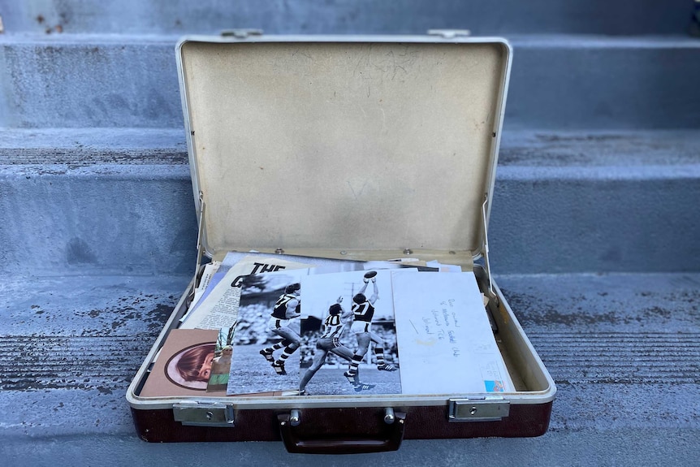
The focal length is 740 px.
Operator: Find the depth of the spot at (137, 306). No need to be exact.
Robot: 1.05 m
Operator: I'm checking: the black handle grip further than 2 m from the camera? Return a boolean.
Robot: false
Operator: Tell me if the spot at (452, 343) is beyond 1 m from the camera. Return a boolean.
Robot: false
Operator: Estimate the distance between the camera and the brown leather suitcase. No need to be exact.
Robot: 1.04 m
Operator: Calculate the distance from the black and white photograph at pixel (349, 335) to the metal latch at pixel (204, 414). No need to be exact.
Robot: 0.19 m
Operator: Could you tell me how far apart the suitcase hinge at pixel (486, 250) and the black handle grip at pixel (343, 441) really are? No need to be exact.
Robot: 0.36 m
